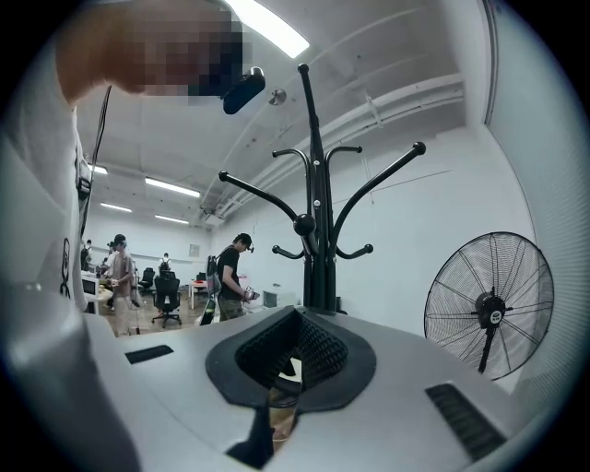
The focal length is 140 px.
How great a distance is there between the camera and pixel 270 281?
2254mm

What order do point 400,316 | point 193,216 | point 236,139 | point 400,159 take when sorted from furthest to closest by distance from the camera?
point 193,216 > point 236,139 > point 400,316 > point 400,159

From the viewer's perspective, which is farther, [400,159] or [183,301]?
[183,301]

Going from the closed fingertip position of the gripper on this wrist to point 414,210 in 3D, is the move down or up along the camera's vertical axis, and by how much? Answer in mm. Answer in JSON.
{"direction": "up", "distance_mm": 282}

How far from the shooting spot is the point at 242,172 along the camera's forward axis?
2.73 meters

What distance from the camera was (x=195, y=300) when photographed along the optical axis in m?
3.40

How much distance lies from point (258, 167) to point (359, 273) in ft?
8.40

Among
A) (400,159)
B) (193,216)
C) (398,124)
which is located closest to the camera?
(400,159)

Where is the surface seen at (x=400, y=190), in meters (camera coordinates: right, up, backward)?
(1.041, 0.450, -1.172)

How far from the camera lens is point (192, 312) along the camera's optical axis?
262.4 cm

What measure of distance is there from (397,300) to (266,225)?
2.32m

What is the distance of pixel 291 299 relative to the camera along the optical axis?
65.61 inches

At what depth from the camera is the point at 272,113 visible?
180.7 centimetres

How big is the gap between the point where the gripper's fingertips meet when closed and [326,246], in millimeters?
140

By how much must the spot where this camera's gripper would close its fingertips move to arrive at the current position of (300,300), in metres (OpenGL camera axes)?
(0.055, -0.827, -1.656)

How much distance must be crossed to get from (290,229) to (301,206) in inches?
14.94

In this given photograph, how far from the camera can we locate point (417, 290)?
932 mm

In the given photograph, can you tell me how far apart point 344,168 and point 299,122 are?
96.7 cm

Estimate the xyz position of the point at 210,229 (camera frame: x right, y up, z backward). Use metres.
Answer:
(-3.621, 0.261, -5.341)

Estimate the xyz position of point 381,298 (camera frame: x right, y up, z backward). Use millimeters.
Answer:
(800, -596, -1135)

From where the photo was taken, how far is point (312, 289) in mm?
222

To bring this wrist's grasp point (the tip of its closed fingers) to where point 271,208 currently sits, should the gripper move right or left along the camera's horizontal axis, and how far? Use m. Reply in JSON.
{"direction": "left", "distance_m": 0.474}

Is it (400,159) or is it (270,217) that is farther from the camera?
(270,217)

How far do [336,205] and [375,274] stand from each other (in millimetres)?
917

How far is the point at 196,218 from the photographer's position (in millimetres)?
4188

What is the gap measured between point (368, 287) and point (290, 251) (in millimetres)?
1165

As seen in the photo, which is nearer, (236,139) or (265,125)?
(265,125)
